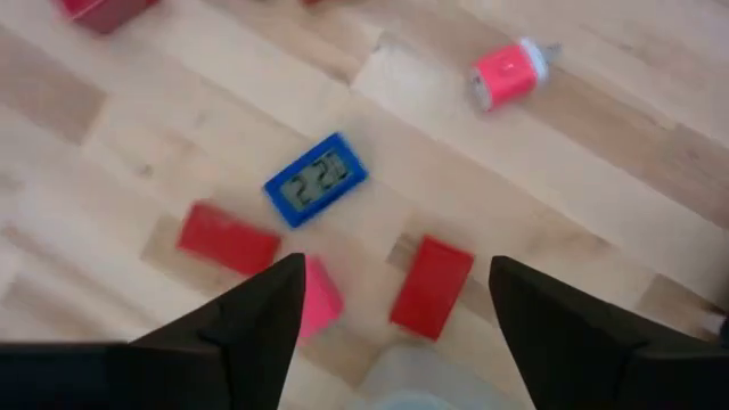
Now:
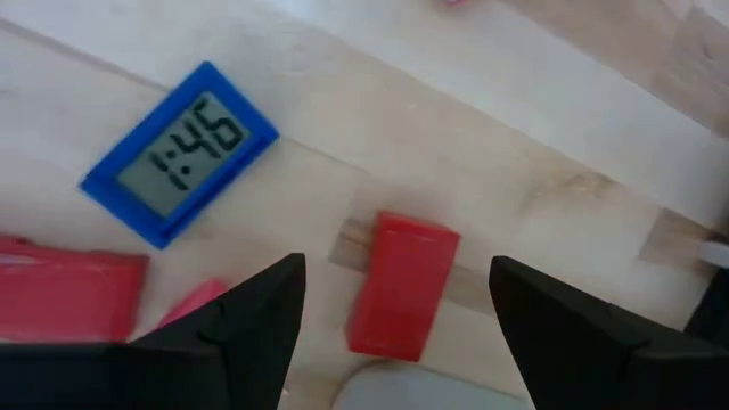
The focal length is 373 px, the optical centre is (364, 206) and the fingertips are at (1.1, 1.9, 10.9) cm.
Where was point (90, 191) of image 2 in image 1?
[268, 192]
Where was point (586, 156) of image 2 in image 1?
[586, 220]
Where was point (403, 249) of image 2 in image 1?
[433, 258]
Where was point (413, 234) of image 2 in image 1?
[443, 251]
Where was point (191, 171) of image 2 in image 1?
[317, 189]
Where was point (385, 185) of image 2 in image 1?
[431, 217]
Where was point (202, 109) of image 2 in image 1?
[329, 157]
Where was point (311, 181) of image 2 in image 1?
[383, 207]
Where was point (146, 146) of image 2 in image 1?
[298, 171]
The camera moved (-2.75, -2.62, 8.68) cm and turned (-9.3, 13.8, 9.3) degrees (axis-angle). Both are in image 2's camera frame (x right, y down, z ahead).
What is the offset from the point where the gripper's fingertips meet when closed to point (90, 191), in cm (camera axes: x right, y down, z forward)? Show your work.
Match in image 1: (268, 192)
Lens distortion: small
Corrected for the turn = (268, 192) rotated by (9.3, -13.8, -9.3) degrees = (155, 152)
Shift in x = 155 - 90 = 65 px
Pixels from centre = 155 - 364 = -209 px
Depth = (focal length * move right - pixels from centre * move ahead) / shift = (373 * (-2.75) - (-209) * 8.68) / 65 = (-1025.75 - (-1814.12)) / 65 = 788.37 / 65 = 12.1 cm
Right of the camera = (x - centre x) * depth / focal length = (90 - 364) * 12.1 / 373 = -8.9 cm
Down from the camera = (y - centre y) * depth / focal length = (191 - 206) * 12.1 / 373 = -0.5 cm
Offset = (right, down, depth) - fingertips = (-8.9, -0.5, 12.1) - (1.1, 1.9, 10.9) = (-10.0, -2.4, 1.2) cm
Would closing now pinch that exact spot? no
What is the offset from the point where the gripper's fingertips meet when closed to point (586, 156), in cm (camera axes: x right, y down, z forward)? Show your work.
Match in image 1: (586, 220)
Lens distortion: small
Corrected for the turn = (586, 220) rotated by (9.3, -13.8, -9.3) degrees = (475, 135)
Shift in x = 475 - 586 = -111 px
Pixels from centre = 475 - 364 = 111 px
Depth = (focal length * move right - pixels from centre * move ahead) / shift = (373 * (-2.75) - 111 * 8.68) / (-111) = (-1025.75 - 963.48) / (-111) = -1989.23 / (-111) = 17.9 cm
Right of the camera = (x - centre x) * depth / focal length = (586 - 364) * 17.9 / 373 = 10.7 cm
Down from the camera = (y - centre y) * depth / focal length = (156 - 206) * 17.9 / 373 = -2.4 cm
Offset = (right, down, depth) - fingertips = (10.7, -2.4, 17.9) - (1.1, 1.9, 10.9) = (9.6, -4.3, 7.0) cm
Would closing now pinch that exact spot? no
